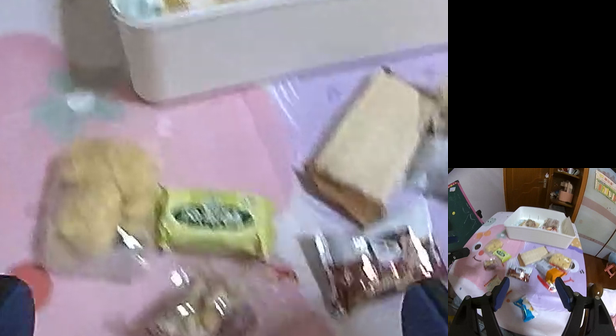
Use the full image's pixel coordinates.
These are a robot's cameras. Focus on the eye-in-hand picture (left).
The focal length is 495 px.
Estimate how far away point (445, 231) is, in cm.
30.0
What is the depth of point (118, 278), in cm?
28.1
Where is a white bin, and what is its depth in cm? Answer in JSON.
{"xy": [296, 43], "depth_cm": 34.0}
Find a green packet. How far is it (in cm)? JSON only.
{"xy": [216, 223], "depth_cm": 27.8}
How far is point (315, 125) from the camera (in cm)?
35.0
